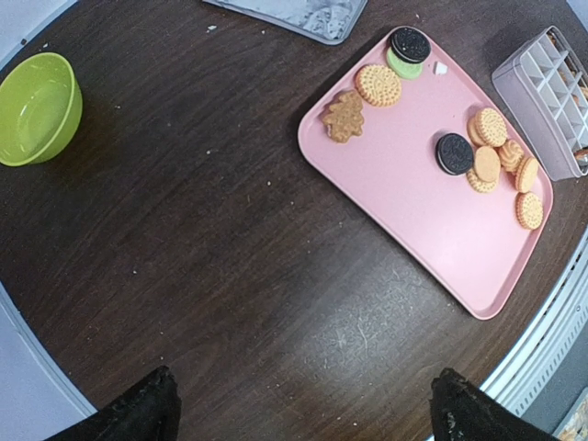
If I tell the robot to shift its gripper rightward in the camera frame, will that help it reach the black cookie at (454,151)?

yes

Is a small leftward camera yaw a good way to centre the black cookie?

no

